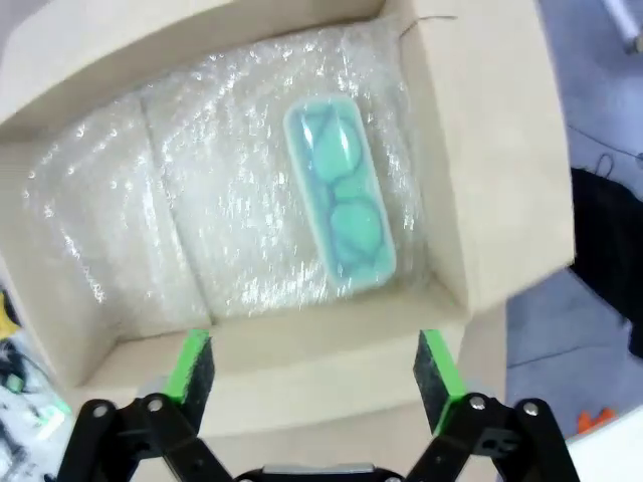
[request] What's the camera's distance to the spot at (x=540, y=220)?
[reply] 24.1 centimeters
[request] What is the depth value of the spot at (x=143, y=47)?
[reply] 20.4 centimeters
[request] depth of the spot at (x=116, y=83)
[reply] 24.5 centimeters
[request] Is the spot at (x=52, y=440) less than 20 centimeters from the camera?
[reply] no
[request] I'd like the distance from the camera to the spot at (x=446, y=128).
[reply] 20.9 centimeters
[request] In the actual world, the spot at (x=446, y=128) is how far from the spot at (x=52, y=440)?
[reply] 83.9 centimeters
